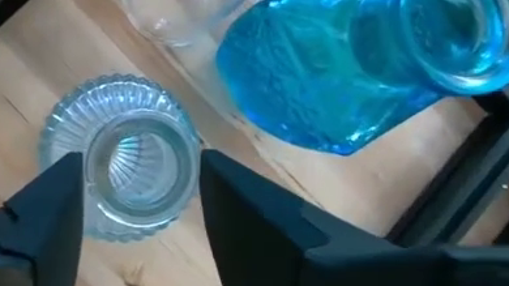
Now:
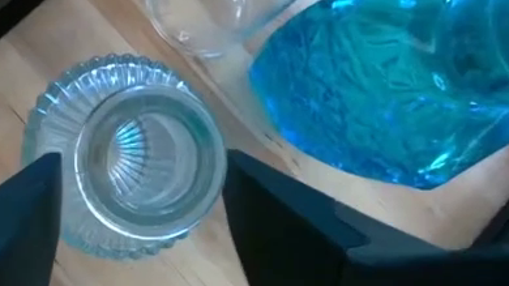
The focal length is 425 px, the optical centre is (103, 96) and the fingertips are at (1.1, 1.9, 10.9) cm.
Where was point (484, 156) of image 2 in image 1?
[393, 126]
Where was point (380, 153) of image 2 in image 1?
[312, 127]
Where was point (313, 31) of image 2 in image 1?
[257, 26]
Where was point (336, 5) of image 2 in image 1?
[272, 5]
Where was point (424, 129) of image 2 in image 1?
[346, 107]
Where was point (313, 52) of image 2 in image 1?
[258, 44]
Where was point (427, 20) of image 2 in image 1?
[344, 16]
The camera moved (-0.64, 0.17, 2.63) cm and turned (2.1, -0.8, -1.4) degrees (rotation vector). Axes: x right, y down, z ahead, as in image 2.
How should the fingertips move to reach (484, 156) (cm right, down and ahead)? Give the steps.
Match in image 1: (393, 126)
Lens distortion: small
With the camera's turn undone = (393, 126) rotated by (-2.1, 0.8, 1.4) degrees = (402, 149)
Shift in x = 402 − 484 = -82 px
Pixels from centre = 402 − 103 = 299 px
Depth = (focal length × move right − pixels from centre × move ahead) / shift = (425 × (-0.64) − 299 × 2.63) / (-82) = (-272 − 786.37) / (-82) = -1058.37 / (-82) = 12.9 cm
Right of the camera = (x − centre x) × depth / focal length = (484 − 103) × 12.9 / 425 = 11.6 cm
Down from the camera = (y − centre y) × depth / focal length = (156 − 96) × 12.9 / 425 = 1.8 cm
Offset = (right, down, depth) − fingertips = (11.6, 1.8, 12.9) − (1.1, 1.9, 10.9) = (10.5, -0.1, 2.0) cm
Between the fingers? no
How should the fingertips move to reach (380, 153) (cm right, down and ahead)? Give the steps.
Match in image 1: (312, 127)
Lens distortion: small
With the camera's turn undone = (312, 127) rotated by (-2.1, 0.8, 1.4) degrees = (319, 148)
Shift in x = 319 − 380 = -61 px
Pixels from centre = 319 − 103 = 216 px
Depth = (focal length × move right − pixels from centre × move ahead) / shift = (425 × (-0.64) − 216 × 2.63) / (-61) = (-272 − 568.08) / (-61) = -840.08 / (-61) = 13.8 cm
Right of the camera = (x − centre x) × depth / focal length = (380 − 103) × 13.8 / 425 = 9.0 cm
Down from the camera = (y − centre y) × depth / focal length = (153 − 96) × 13.8 / 425 = 1.9 cm
Offset = (right, down, depth) − fingertips = (9.0, 1.9, 13.8) − (1.1, 1.9, 10.9) = (7.9, 0.0, 2.9) cm
Between the fingers? no
